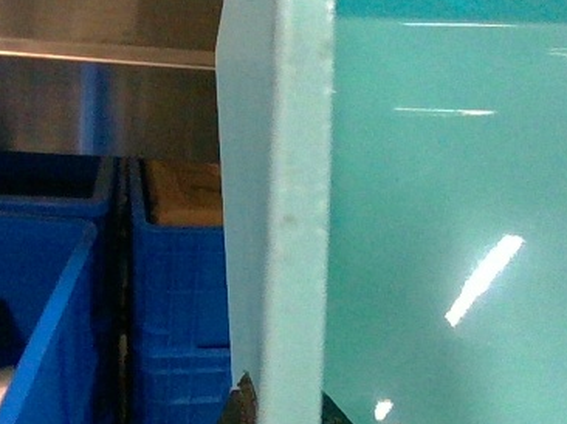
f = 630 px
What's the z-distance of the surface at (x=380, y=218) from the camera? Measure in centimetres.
16.1 centimetres, roughly.
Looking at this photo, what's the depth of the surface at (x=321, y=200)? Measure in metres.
I'd say 0.063 metres.
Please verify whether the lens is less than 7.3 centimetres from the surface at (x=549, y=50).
no
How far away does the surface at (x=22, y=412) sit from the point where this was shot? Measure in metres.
0.392 metres or so.
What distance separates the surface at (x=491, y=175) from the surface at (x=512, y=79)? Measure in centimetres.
I get 2.6 centimetres.
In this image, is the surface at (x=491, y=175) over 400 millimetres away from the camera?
no
